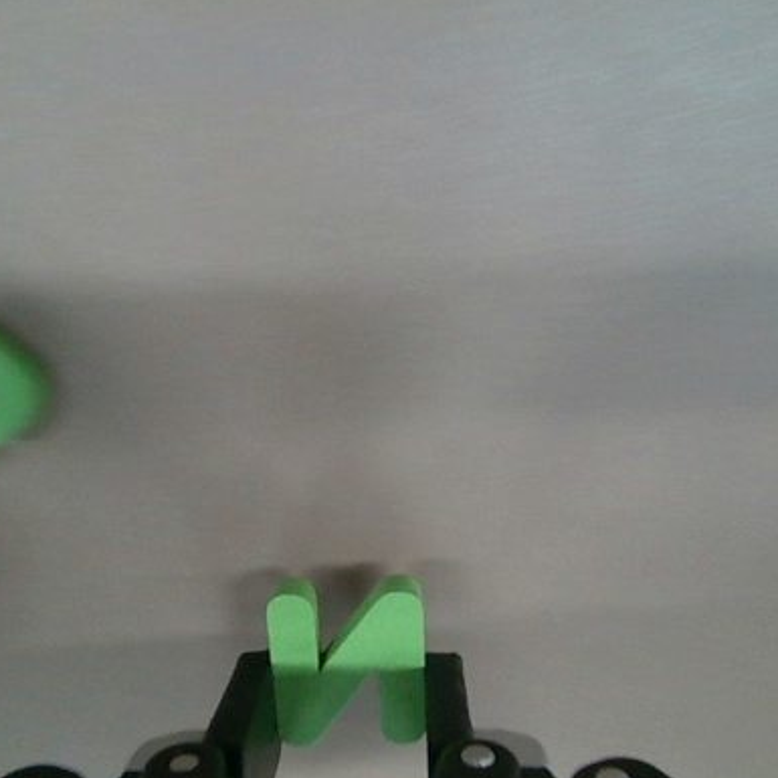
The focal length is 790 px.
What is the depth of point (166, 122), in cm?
14.2
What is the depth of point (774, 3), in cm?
14.5
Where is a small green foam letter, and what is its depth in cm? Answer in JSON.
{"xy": [380, 641], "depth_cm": 14.3}
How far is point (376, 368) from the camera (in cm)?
15.5
